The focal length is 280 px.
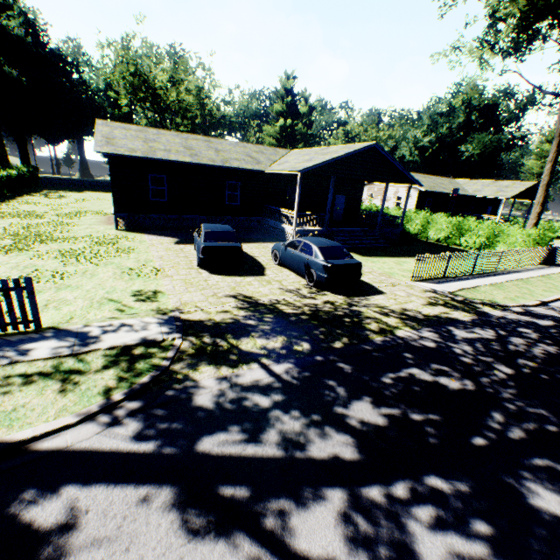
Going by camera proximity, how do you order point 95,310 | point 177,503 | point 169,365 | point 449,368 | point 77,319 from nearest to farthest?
1. point 177,503
2. point 169,365
3. point 449,368
4. point 77,319
5. point 95,310

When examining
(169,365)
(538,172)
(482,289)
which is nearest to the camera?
(169,365)

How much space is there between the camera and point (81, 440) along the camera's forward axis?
4.01 meters

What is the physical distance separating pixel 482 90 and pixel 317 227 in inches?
856

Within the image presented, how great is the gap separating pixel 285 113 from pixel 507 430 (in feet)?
207

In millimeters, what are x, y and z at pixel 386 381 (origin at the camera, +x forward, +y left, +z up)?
(5848, -2220, -2129)

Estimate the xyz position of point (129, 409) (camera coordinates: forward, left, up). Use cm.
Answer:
(460, 248, -212)

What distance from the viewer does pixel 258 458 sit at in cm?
399

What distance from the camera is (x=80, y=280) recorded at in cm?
959

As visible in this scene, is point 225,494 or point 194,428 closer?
point 225,494

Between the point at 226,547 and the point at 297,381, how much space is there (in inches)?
115

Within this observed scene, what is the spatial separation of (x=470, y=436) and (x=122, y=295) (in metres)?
9.33

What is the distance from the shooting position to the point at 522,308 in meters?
10.8

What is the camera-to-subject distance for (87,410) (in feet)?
14.4

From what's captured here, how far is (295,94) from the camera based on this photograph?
5584 centimetres

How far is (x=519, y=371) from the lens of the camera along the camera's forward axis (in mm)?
6660

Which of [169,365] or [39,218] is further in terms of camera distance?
[39,218]

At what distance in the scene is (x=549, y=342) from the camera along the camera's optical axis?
8.23 meters

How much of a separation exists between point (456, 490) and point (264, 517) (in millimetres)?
2626

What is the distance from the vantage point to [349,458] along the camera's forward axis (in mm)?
4102

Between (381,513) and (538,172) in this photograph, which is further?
(538,172)

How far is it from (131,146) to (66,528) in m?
18.6

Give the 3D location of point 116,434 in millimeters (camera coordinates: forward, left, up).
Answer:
(4145, 2415, -2286)
